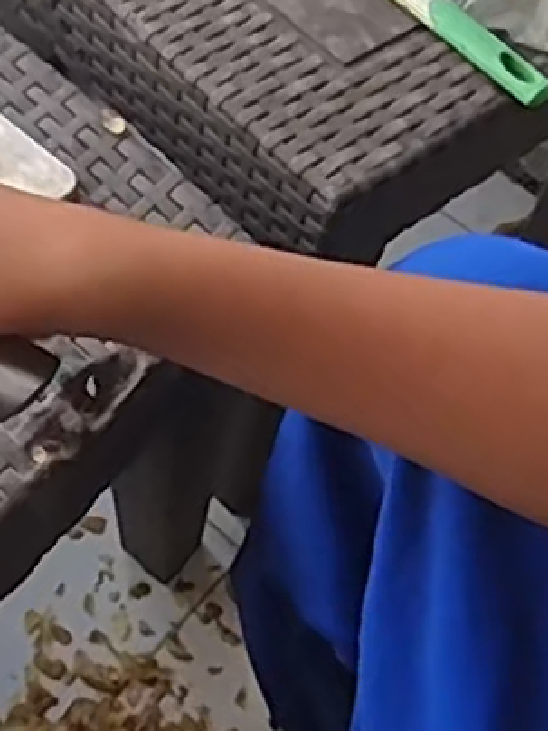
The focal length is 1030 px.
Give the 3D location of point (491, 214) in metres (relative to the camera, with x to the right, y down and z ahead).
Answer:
(0.225, -0.160, 1.101)

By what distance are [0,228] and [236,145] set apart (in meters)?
0.249

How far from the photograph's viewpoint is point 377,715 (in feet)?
1.345

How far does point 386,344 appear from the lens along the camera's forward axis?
30.4 cm

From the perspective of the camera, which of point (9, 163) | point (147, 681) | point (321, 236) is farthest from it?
point (147, 681)

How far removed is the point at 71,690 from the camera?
0.795 meters

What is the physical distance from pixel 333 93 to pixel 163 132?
10.2 cm

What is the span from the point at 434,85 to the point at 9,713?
1.806ft

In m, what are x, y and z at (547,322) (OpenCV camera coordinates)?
(0.079, -0.013, 0.314)

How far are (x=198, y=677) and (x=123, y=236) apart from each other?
23.35 inches

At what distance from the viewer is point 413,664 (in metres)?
0.385

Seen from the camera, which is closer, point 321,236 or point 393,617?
point 393,617

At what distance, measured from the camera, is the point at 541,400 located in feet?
1.035

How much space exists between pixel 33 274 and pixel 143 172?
0.651 ft

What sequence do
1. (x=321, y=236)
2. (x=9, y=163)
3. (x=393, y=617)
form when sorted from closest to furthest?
(x=393, y=617) < (x=9, y=163) < (x=321, y=236)

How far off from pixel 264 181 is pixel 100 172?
8.8 centimetres

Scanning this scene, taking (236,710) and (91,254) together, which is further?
(236,710)

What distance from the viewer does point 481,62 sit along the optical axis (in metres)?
0.528

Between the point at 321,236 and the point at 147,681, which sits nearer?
the point at 321,236

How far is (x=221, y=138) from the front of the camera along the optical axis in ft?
1.706

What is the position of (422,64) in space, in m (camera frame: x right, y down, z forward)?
(0.076, -0.155, 0.529)

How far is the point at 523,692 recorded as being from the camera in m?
0.360

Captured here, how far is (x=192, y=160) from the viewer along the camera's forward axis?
0.554 m
